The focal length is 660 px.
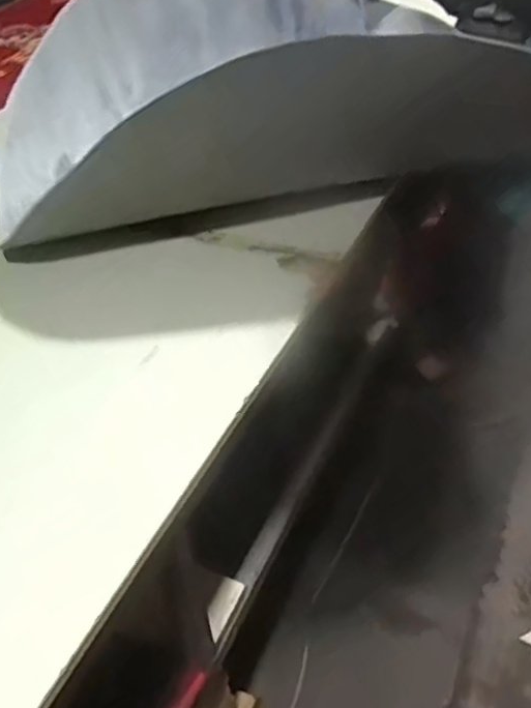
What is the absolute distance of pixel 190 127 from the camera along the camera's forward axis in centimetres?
96.3

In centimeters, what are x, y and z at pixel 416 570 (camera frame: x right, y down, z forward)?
(32.7, 46.8, 143.4)

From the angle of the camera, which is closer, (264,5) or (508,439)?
(264,5)

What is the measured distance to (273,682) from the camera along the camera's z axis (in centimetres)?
128.7

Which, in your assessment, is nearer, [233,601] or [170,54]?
[233,601]

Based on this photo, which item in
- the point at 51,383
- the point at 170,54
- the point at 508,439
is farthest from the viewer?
the point at 508,439

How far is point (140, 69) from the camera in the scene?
1.456 meters

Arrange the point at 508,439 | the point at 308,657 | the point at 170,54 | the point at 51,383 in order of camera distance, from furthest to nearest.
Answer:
the point at 508,439 > the point at 170,54 > the point at 308,657 > the point at 51,383

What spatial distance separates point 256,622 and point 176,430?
553 millimetres

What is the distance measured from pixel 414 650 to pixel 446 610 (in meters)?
0.107

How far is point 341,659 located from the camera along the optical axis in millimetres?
1342

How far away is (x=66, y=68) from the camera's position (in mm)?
1356

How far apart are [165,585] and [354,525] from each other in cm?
58.8

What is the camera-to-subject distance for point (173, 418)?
3.241 ft

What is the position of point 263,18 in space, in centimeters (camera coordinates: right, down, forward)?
(-0.4, -75.1, 147.2)

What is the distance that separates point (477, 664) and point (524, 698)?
0.328 ft

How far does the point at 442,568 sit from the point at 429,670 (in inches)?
8.03

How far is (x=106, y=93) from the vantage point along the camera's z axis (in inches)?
56.31

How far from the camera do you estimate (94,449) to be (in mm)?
957

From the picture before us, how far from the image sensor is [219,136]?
100.5 cm

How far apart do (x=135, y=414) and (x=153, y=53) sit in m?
0.890

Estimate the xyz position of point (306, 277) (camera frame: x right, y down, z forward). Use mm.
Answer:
(71, -131, 1136)

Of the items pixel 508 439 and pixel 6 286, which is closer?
pixel 6 286
